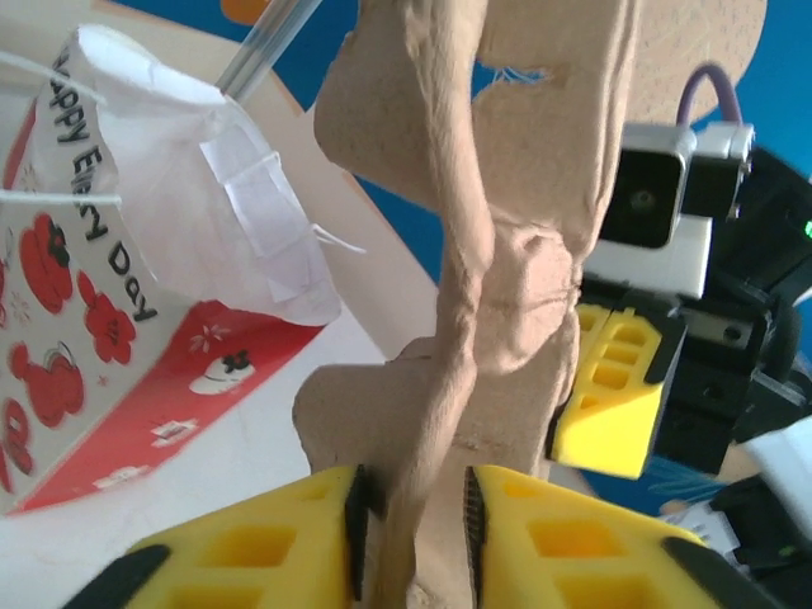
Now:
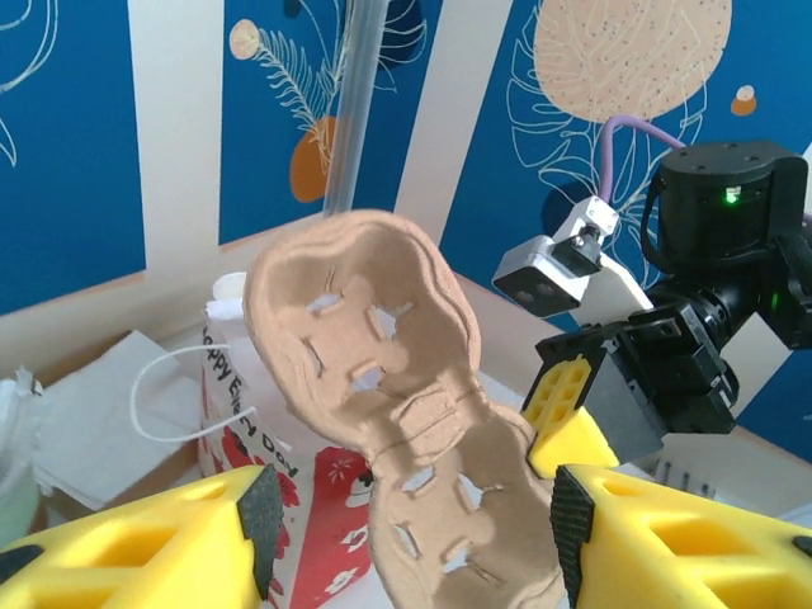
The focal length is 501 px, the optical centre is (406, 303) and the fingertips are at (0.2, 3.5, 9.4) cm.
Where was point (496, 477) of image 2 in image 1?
[480, 428]
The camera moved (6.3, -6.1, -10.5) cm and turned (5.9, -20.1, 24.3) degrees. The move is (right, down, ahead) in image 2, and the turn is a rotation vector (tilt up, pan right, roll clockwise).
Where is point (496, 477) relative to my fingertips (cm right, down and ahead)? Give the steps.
In image 1: (480, 428)
Lens distortion: small
Without the rotation = (480, 428) rotated by (-5.9, 20.1, -24.3) degrees = (747, 415)
Disparity in x = 747 - 496 = 251 px
Pixels from centre = 747 - 406 = 341 px
Depth = (focal length × move right - pixels from centre × move ahead) / disparity = (501 × 6.3 - 341 × (-10.5)) / 251 = (3156.3 - (-3580.5)) / 251 = 6736.8 / 251 = 26.8 cm
Right of the camera = (x - centre x) × depth / focal length = (496 - 406) × 26.8 / 501 = 4.8 cm
Down from the camera = (y - centre y) × depth / focal length = (477 - 303) × 26.8 / 501 = 9.3 cm
From the fingertips = (right, down, depth) - fingertips = (4.8, 9.3, 26.8) - (0.2, 3.5, 9.4) = (4.6, 5.8, 17.4) cm
Would the fingertips close on that exact spot? no
